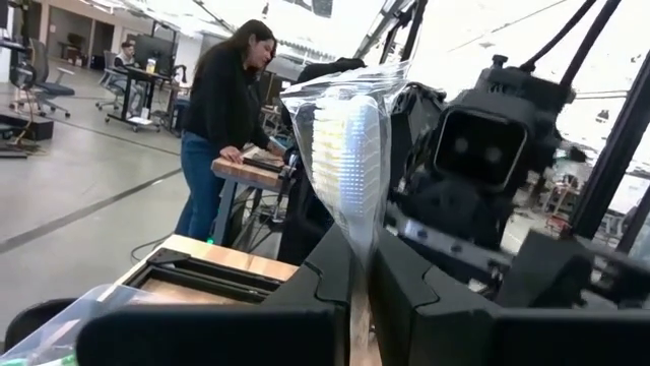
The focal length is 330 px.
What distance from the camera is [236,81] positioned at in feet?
5.152

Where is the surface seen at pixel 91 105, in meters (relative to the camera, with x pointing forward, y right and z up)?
(5.385, -3.889, 1.330)

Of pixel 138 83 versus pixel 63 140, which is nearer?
pixel 63 140

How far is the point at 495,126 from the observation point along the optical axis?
183 mm

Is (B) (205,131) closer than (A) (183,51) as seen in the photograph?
Yes

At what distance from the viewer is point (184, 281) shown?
1.977ft

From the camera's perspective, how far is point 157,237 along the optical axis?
96.90 inches

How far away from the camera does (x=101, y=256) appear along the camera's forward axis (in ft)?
6.751

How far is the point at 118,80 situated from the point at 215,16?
1967mm

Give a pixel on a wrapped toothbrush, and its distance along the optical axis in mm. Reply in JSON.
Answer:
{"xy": [345, 153], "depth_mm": 82}

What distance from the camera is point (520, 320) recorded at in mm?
35

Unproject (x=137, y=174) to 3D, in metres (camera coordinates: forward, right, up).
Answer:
(3.559, -2.062, 0.123)

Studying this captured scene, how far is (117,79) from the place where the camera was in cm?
531.5

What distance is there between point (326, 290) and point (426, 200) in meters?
0.153

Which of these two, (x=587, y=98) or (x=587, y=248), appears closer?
(x=587, y=248)

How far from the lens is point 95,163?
354.0cm

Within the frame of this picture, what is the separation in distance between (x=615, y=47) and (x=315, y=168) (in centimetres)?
445.4

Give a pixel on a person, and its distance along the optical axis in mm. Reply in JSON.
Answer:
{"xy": [229, 122], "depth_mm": 1602}

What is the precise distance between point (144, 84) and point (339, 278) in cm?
614.7
